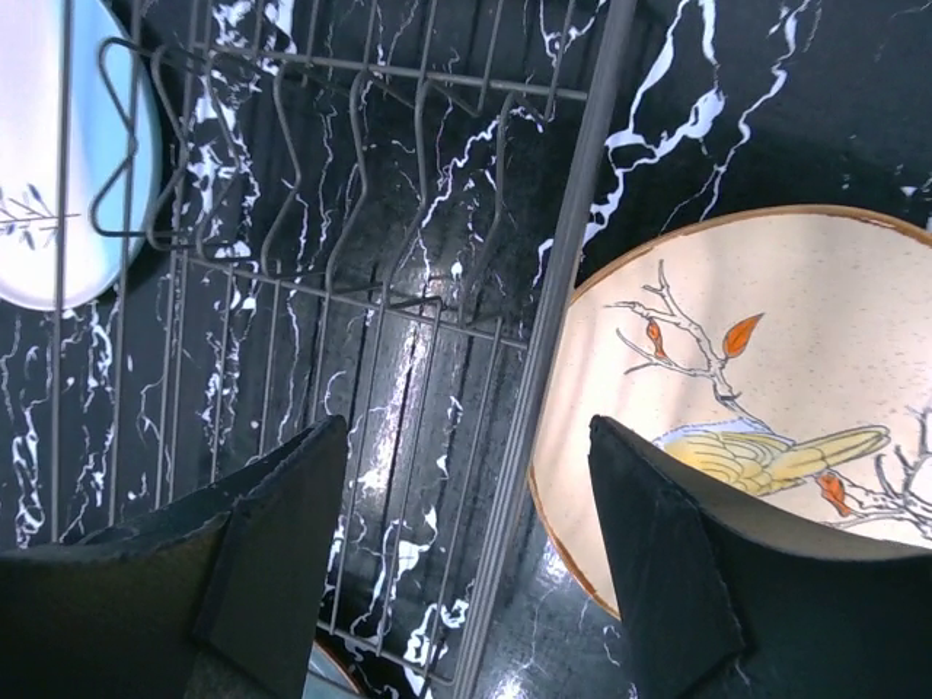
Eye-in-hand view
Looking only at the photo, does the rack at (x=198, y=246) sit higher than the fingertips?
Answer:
Yes.
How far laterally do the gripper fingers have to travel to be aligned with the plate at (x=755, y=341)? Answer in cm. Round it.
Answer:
Close to 12cm right.
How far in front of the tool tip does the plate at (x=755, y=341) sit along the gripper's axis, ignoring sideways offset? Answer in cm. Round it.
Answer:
8cm.
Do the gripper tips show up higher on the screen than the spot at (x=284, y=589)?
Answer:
Yes.
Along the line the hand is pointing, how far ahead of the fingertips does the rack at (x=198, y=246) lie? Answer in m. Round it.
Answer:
0.18m or so.
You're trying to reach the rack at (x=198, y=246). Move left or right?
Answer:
I'm going with left.
